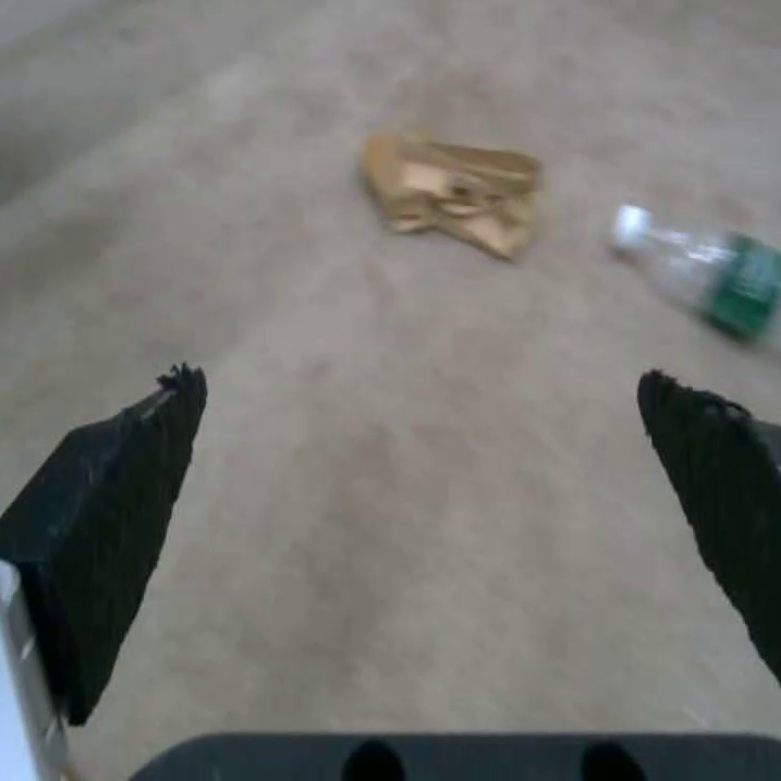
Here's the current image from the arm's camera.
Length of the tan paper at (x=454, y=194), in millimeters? Looks like 166 mm.
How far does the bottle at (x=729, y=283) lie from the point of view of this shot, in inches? Roughly 18.4 in.
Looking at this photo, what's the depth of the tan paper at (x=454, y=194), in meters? Roughly 0.508 m.
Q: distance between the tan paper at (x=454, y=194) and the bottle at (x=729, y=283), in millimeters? I'd say 249 mm.
